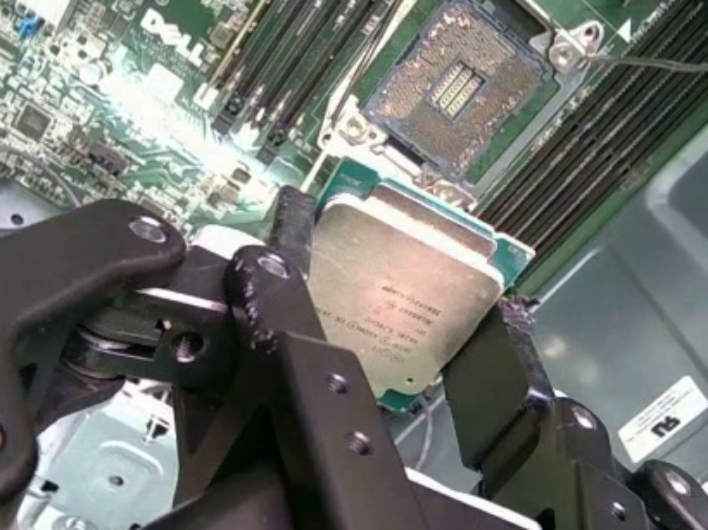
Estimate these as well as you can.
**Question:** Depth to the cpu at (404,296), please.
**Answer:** 5.8 in

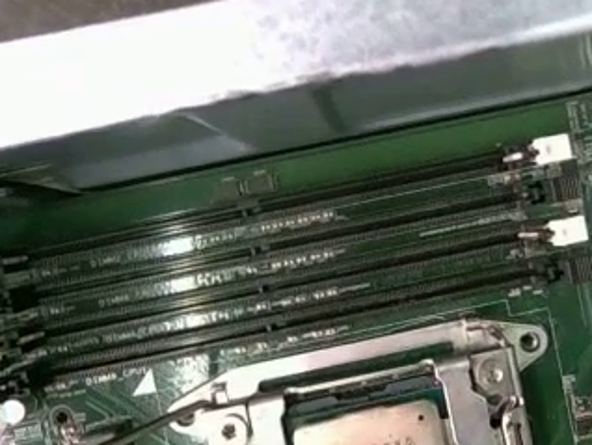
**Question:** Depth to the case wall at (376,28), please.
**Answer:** 1.9 in

